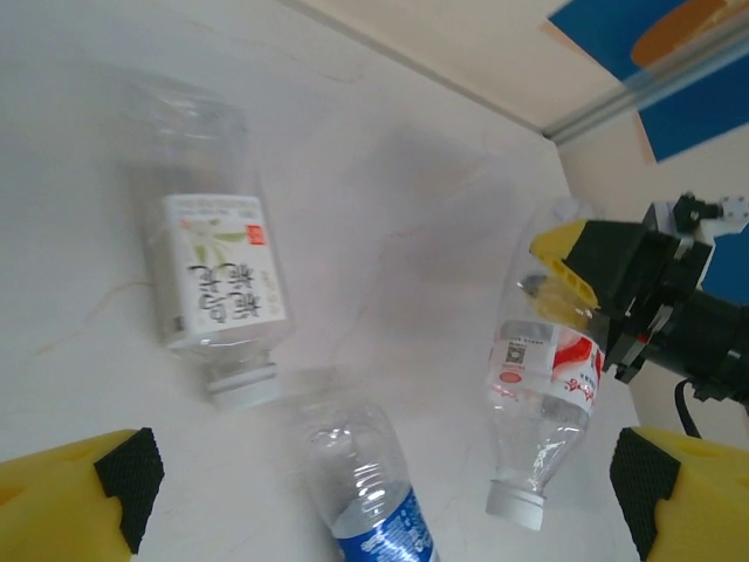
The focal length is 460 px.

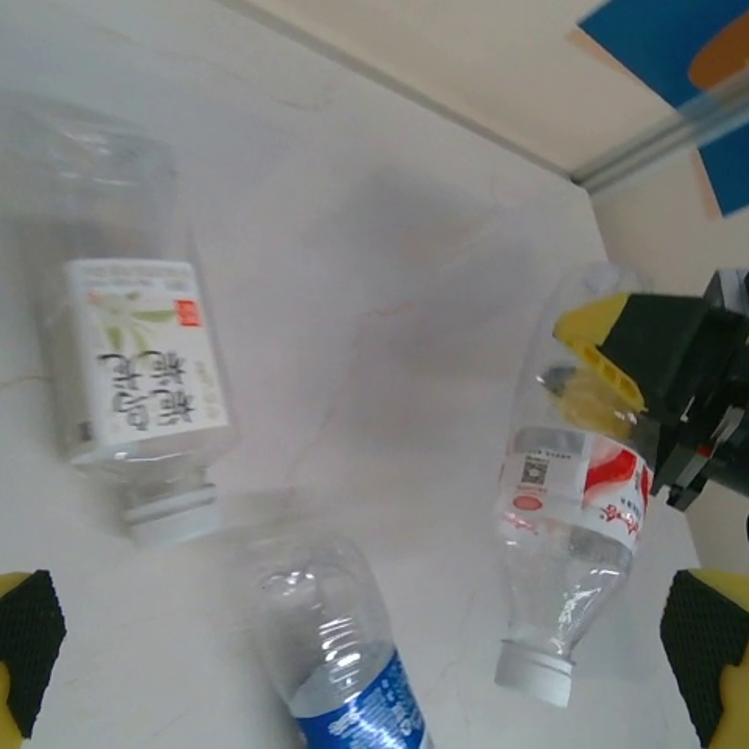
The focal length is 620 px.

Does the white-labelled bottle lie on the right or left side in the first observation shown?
left

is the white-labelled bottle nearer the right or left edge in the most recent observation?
left

